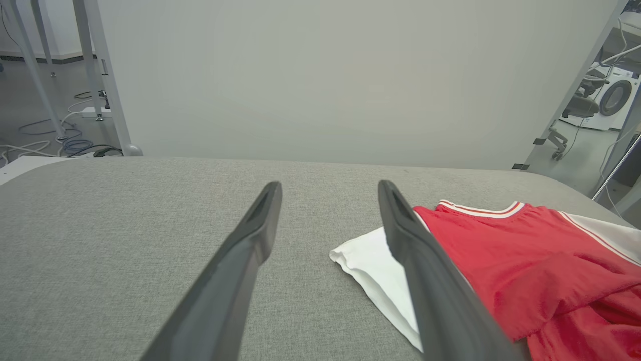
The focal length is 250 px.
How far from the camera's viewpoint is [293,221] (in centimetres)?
29.4

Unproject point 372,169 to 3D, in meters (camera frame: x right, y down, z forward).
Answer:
(0.098, -0.005, 0.459)

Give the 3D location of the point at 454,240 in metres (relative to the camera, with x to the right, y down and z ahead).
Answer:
(0.160, 0.083, 0.291)

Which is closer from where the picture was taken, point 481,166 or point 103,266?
point 103,266

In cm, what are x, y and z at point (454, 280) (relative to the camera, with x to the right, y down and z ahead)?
(3.4, 2.7, 6.1)

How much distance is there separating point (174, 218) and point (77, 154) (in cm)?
112.1

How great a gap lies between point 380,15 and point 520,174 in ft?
1.58

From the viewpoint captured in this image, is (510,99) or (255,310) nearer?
(255,310)

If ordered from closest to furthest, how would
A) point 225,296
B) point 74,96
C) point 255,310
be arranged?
point 225,296
point 255,310
point 74,96

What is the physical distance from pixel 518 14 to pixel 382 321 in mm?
715

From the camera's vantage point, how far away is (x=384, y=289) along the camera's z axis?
0.725 ft

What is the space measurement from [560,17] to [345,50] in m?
0.52

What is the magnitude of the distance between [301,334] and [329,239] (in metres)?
0.10

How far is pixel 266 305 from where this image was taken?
0.21m

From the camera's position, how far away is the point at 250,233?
77mm

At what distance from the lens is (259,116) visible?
620mm

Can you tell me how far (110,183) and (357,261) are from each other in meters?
0.34

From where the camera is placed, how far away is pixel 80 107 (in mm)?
1391

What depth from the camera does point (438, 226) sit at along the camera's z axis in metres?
0.31

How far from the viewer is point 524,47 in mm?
581

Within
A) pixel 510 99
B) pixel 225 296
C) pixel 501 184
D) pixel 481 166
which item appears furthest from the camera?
pixel 481 166

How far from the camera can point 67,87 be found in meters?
1.66

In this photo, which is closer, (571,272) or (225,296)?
(225,296)
